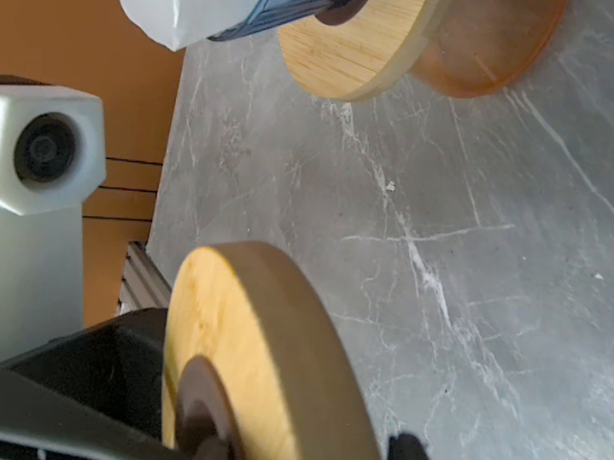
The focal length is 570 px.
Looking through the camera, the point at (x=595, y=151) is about 243 millimetres away.
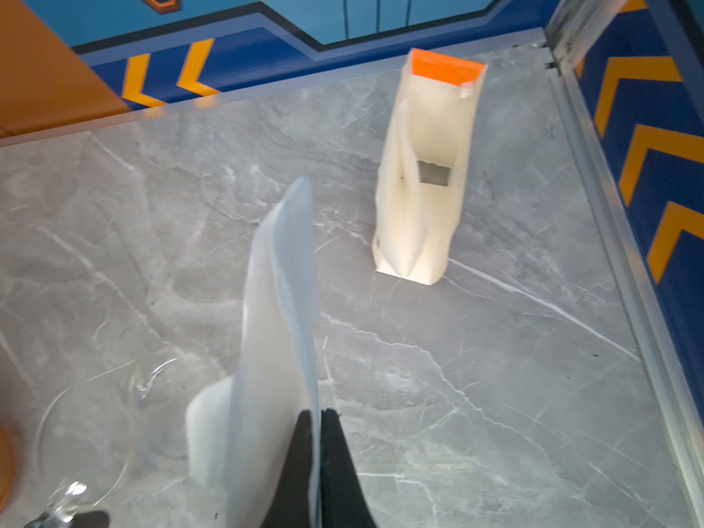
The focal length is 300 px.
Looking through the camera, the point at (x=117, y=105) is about 388 millimetres away.
